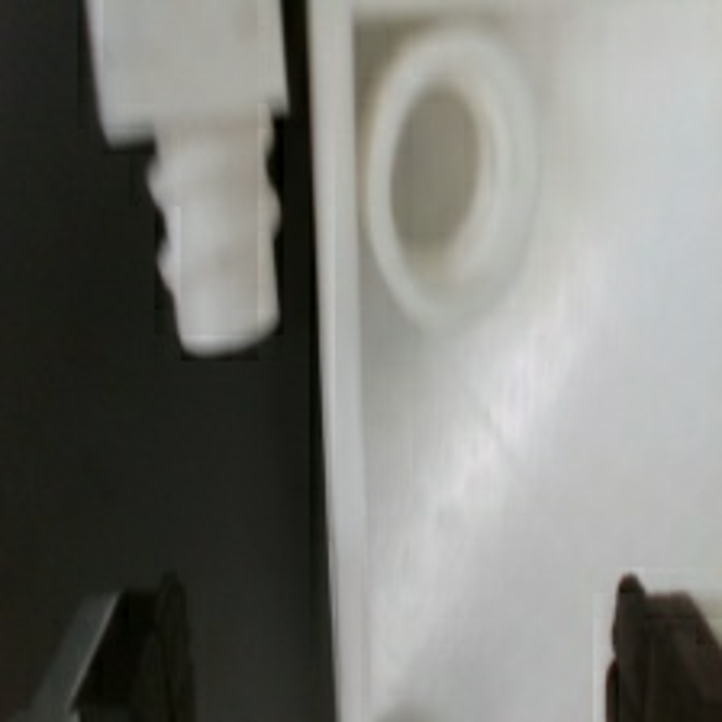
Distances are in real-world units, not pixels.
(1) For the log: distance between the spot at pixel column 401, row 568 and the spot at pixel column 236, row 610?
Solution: approx. 4 cm
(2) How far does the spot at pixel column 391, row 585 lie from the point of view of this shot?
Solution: approx. 14 cm
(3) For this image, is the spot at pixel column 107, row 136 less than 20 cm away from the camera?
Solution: yes
